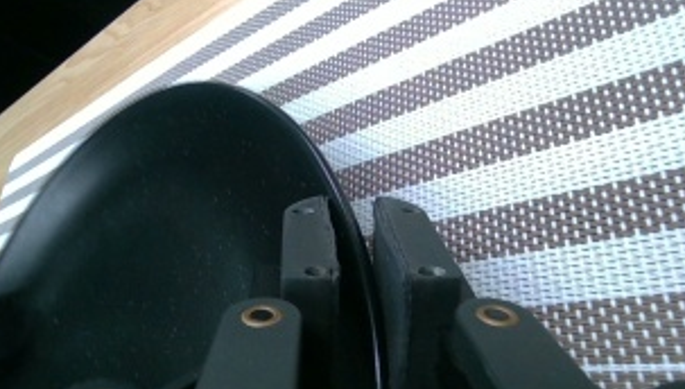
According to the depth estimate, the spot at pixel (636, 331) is 9 centimeters from the camera.
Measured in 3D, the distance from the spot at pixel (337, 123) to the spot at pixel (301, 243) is 8 centimeters.
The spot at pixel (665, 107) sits 10 centimeters from the camera.
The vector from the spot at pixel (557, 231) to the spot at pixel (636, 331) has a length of 2 centimeters.
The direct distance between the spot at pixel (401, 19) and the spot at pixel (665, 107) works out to 8 centimeters.
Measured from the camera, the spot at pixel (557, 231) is 10 centimeters away.
